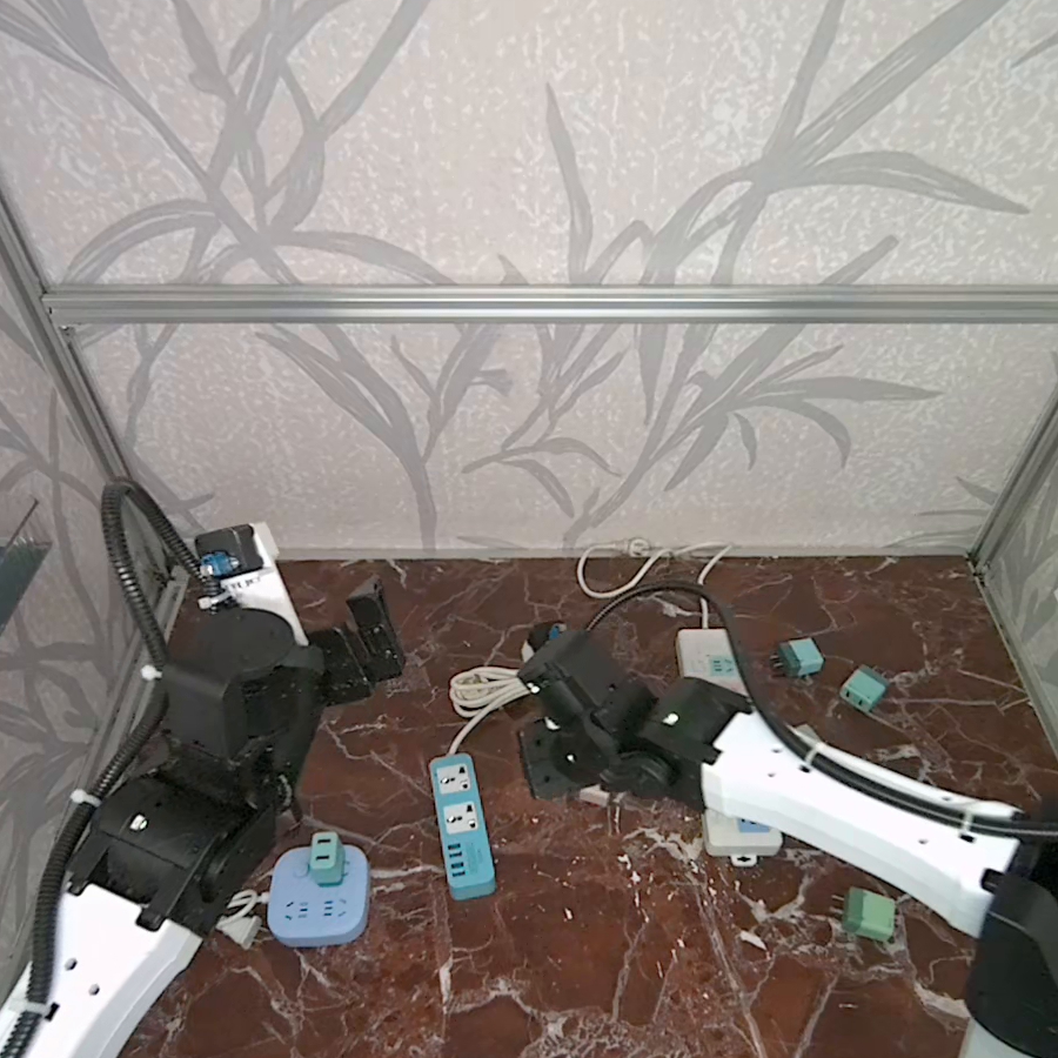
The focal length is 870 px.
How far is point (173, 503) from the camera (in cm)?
120.6
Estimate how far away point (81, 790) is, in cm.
49.1
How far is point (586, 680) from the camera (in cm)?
62.3
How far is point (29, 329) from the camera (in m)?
0.969
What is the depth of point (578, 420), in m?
1.122
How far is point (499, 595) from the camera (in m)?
1.213
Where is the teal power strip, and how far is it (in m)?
(471, 876), 0.911 m
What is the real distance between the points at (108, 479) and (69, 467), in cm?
5.8
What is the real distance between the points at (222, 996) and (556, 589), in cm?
65.6
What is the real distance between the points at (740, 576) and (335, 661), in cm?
77.1
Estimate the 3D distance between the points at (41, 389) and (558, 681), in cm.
77.0
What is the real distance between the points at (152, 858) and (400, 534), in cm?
85.5
